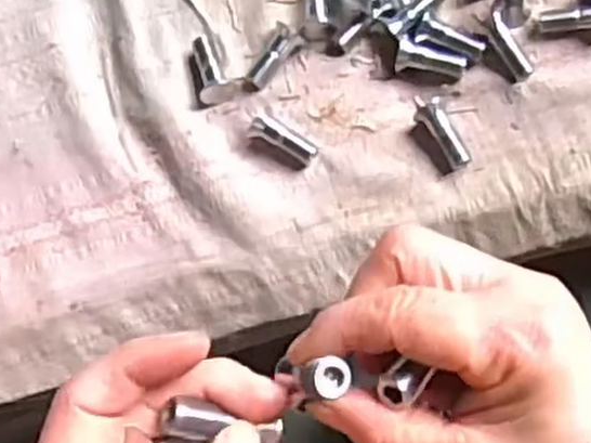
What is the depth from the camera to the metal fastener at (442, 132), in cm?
41.8
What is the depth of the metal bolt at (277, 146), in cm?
42.8
